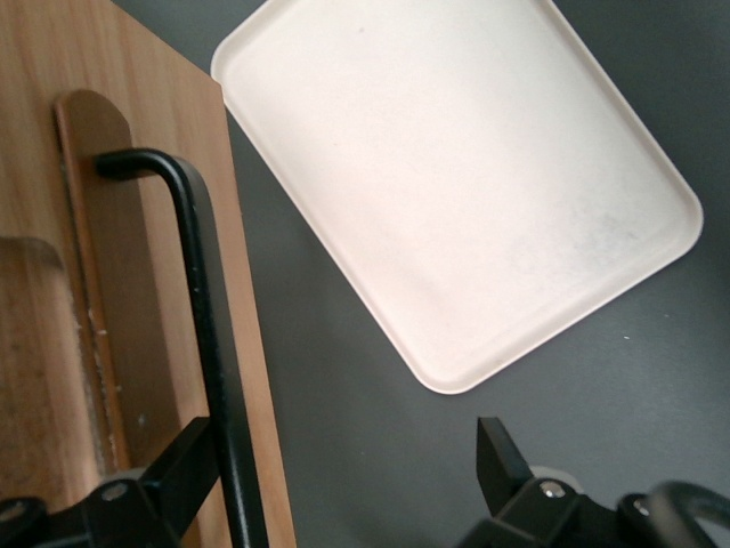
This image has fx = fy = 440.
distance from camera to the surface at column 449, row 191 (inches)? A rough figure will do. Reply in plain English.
In this image, the depth of the surface at column 449, row 191 is roughly 15 inches.
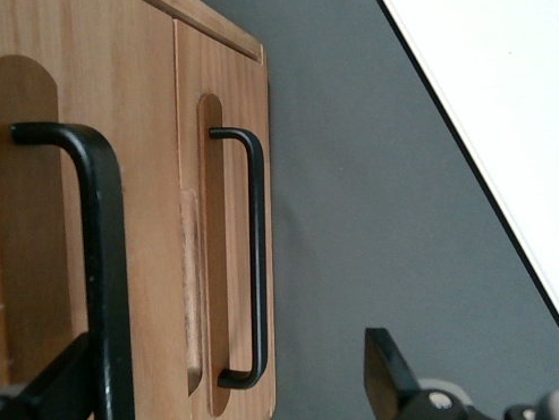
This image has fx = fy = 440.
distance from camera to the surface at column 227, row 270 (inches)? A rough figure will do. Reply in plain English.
In this image, the depth of the surface at column 227, row 270 is roughly 12 inches.
